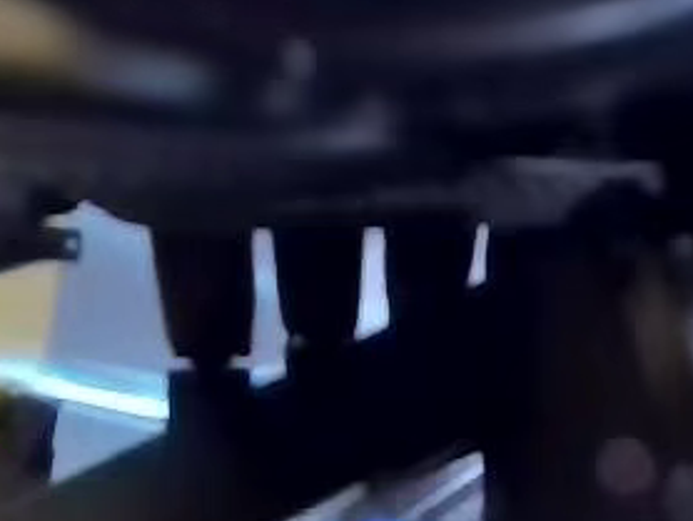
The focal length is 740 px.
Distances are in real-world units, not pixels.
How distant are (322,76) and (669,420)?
0.109ft

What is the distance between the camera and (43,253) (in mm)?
284

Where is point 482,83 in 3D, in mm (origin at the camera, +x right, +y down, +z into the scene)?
(9, -11, 51)

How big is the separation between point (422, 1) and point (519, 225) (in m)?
0.02

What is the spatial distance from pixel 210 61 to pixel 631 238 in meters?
0.03

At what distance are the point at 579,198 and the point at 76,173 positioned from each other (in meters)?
0.04

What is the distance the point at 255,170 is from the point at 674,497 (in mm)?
39

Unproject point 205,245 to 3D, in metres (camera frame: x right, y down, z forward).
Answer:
(-0.020, -0.002, 0.108)

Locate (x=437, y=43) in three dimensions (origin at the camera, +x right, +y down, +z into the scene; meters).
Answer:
(0.006, -0.013, 0.050)

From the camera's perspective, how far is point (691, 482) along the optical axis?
0.165 feet

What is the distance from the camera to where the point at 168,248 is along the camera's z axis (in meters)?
0.11

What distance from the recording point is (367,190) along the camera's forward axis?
61 millimetres

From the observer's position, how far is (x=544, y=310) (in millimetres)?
63

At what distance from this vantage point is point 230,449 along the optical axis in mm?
102

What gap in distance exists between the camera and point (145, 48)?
5.0cm

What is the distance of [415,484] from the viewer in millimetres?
94

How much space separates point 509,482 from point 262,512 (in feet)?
0.13

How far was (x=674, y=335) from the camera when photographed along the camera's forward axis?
0.170 feet
